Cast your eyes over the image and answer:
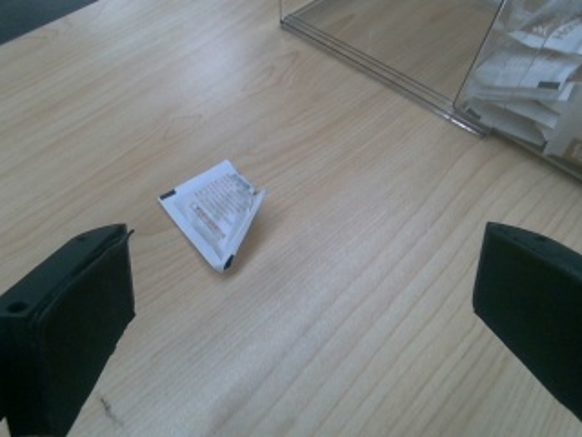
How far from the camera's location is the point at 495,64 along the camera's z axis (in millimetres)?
244

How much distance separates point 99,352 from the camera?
2.90 inches

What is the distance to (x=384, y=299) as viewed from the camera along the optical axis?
0.203 metres

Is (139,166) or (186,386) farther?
(139,166)

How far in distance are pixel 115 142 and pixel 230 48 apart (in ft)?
0.408

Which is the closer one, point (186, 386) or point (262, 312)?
point (186, 386)

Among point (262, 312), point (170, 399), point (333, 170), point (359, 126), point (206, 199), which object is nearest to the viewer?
point (170, 399)

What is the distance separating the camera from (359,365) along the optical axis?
7.28 inches

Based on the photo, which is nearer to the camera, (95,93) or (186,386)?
(186,386)

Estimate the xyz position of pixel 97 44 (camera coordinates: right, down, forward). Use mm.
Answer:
(-159, -143, 312)

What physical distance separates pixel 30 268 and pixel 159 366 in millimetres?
93

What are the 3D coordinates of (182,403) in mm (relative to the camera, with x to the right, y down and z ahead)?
(-48, 82, 172)

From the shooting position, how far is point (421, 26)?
334mm

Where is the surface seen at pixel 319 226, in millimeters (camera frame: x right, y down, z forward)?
(15, 5, 224)

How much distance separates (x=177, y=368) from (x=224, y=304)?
0.037 metres

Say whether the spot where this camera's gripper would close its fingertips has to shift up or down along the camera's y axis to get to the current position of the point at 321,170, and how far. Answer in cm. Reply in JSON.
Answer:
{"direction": "up", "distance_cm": 3.7}

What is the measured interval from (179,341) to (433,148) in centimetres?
19.3

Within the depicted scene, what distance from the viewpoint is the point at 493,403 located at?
17.9 cm

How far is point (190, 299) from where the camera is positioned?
0.648 feet

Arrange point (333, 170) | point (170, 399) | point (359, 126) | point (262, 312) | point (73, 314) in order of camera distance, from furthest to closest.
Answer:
point (359, 126) → point (333, 170) → point (262, 312) → point (170, 399) → point (73, 314)

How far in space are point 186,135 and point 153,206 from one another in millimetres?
59

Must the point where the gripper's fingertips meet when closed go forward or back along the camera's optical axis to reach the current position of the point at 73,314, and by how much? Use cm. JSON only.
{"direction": "back", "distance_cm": 4.8}

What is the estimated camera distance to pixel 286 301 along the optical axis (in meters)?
0.200

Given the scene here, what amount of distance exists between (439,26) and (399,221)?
0.201 m

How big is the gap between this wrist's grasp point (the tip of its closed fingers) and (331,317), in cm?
9.4

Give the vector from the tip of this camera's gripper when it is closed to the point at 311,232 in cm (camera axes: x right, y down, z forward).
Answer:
(1.1, 0.0, 10.8)

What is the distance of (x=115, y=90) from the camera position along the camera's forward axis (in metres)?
0.283
